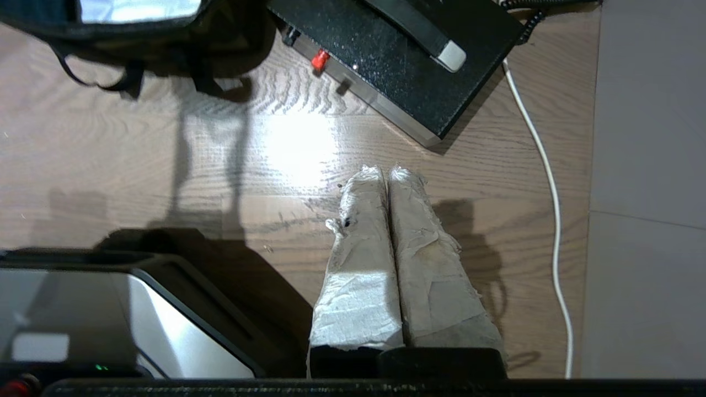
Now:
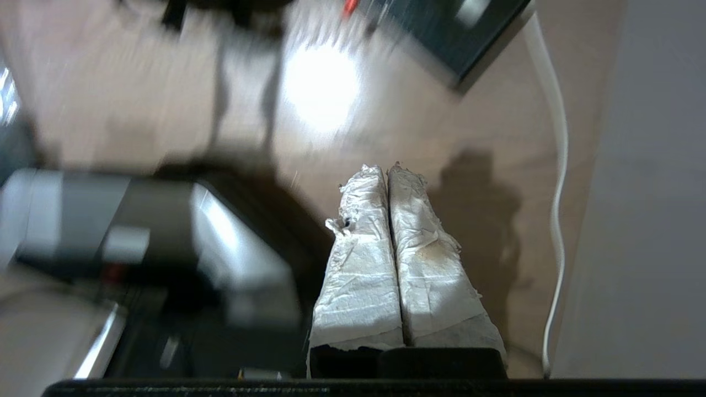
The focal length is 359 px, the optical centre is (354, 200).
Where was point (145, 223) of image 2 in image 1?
[65, 327]
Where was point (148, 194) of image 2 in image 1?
[70, 289]
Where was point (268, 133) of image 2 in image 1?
[234, 204]
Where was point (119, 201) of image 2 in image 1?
[31, 300]
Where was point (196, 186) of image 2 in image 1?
[132, 276]
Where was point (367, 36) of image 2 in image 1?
[338, 99]
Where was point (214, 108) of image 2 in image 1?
[172, 179]
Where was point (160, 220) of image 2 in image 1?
[84, 321]
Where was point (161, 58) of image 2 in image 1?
[114, 127]
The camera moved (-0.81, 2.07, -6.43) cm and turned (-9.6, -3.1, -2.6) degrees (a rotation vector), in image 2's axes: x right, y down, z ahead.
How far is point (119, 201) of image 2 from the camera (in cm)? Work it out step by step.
Same point in image 1: (31, 300)
Lens distortion: small
Corrected for the turn = (31, 300) rotated by (9.6, 3.1, 2.6) degrees = (70, 221)
Disparity in x = 70 - 119 = -49 px
Pixels from centre = 70 - 354 = -284 px
Depth = (focal length * move right - pixels from centre * move ahead) / disparity = (359 * (-0.81) - (-284) * (-6.43)) / (-49) = (-290.79 - 1826.12) / (-49) = -2116.91 / (-49) = 43.2 cm
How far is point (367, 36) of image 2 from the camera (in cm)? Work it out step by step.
Same point in image 1: (338, 99)
Lens distortion: small
Corrected for the turn = (338, 99) rotated by (9.6, 3.1, 2.6) degrees = (363, 30)
Disparity in y = 30 - 36 = -6 px, too small to triangulate
Depth ≈ 60.6 cm
